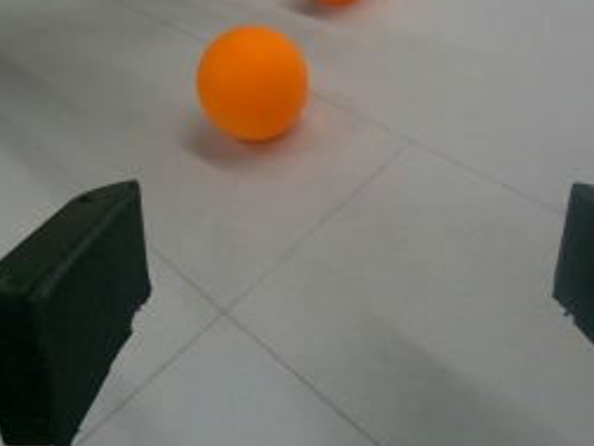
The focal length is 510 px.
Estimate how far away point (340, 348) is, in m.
0.14
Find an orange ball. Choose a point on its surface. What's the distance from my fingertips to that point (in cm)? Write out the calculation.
Where the fingertips would meet: at (343, 213), depth ≈ 11.2 cm
Orange ball: at (253, 69), depth ≈ 16.9 cm
Ahead = object depth - fingertip depth = 16.9 - 11.2 = 5.7 cm
Right of the fingertips ≈ -2.5 cm
Down from the fingertips ≈ -4.4 cm
Straight-line distance = √(ahead² + right² + down²) = √(5.7² + (-2.5)² + (-4.4)²) = 7.6 cm
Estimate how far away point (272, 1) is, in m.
0.27
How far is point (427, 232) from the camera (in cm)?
16.0
